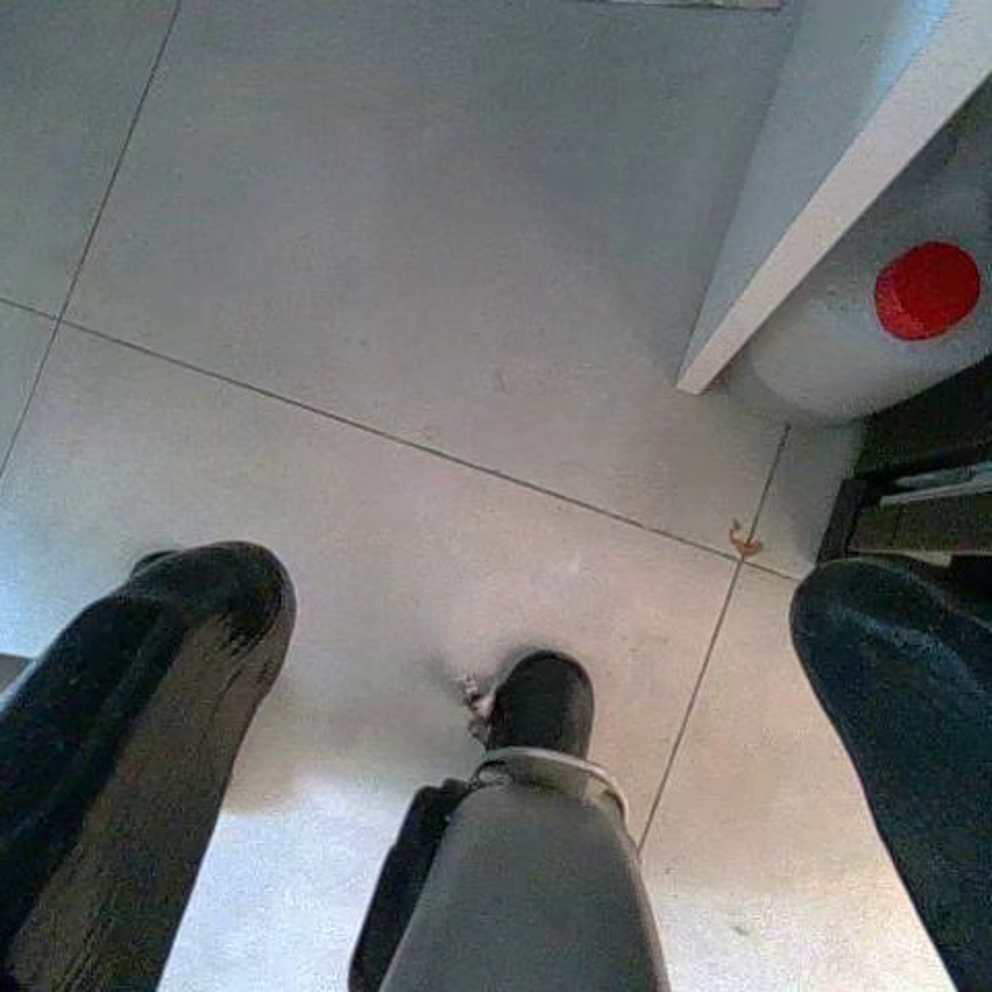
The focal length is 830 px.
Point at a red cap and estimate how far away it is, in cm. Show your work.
Pixel: (914, 298)
Edges: (912, 246), (942, 335)
Apparent size = √((942 - 912)² + (335 - 246)²) = 94 px
True size ≈ 4.6 cm
Depth = focal length × true size / apparent size = 830 × 4.6 / 94 = 40.6 cm
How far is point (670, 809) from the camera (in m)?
0.62
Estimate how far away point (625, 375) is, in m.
0.63
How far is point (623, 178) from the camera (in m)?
0.63
